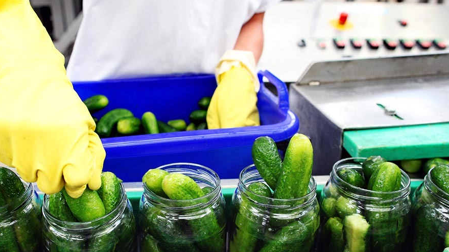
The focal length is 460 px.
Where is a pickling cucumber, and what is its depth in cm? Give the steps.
Position in the image: (295, 169)
Opposite edges: (288, 198), (304, 134)
Apparent size = √((304 − 288)² + (198 − 134)²) = 66 px
True size ≈ 7.6 cm
Depth = focal length × true size ÷ apparent size = 460 × 7.6 ÷ 66 = 53.0 cm
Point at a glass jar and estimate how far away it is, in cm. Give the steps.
Position in the image: (365, 220)
Opposite edges: (323, 193), (403, 242)
Apparent size = √((403 − 323)² + (242 − 193)²) = 94 px
True size ≈ 11.1 cm
Depth = focal length × true size ÷ apparent size = 460 × 11.1 ÷ 94 = 54.3 cm
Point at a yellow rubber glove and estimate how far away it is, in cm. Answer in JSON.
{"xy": [33, 100], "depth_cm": 53.7}
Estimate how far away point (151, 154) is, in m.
0.738
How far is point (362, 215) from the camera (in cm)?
53.7
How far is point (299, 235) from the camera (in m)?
0.521
